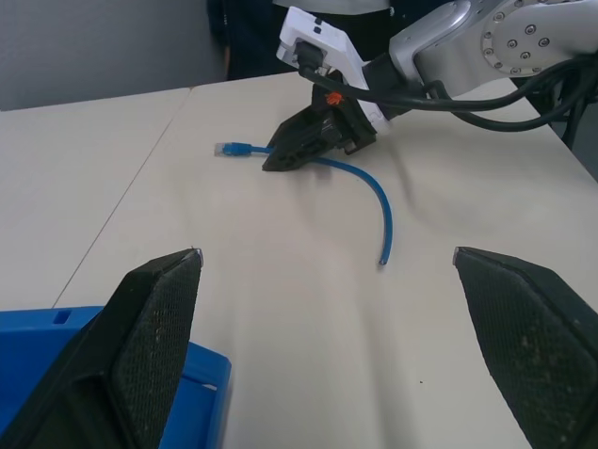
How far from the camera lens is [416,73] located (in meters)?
0.272

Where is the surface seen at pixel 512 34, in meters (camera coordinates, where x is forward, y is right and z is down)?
(0.238, 0.139, -0.124)

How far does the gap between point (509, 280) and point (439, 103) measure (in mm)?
174

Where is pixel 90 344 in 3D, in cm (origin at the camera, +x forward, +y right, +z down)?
(6.1, -3.4, 2.0)

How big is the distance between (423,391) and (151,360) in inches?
6.60

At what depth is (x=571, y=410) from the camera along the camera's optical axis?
0.198 ft

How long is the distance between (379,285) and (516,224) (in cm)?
11.1

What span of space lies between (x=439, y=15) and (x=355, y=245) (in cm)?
17.4

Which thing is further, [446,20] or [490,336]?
[446,20]

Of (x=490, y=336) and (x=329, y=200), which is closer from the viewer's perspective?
(x=490, y=336)

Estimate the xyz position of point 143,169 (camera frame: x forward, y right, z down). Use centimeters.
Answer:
(39.5, -16.6, -5.8)

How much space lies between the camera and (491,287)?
85mm

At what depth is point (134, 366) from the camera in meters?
0.063

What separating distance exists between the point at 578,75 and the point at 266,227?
23.9cm

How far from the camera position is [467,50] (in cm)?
25.3

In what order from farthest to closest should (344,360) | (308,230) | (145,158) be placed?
1. (145,158)
2. (308,230)
3. (344,360)

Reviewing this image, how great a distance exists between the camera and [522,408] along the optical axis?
73 millimetres

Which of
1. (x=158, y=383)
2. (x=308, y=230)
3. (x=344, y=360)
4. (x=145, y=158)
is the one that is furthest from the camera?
(x=145, y=158)

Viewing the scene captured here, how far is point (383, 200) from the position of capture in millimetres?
298

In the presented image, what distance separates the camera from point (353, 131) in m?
0.310

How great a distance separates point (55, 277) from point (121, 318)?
283 mm

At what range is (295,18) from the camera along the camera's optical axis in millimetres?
250
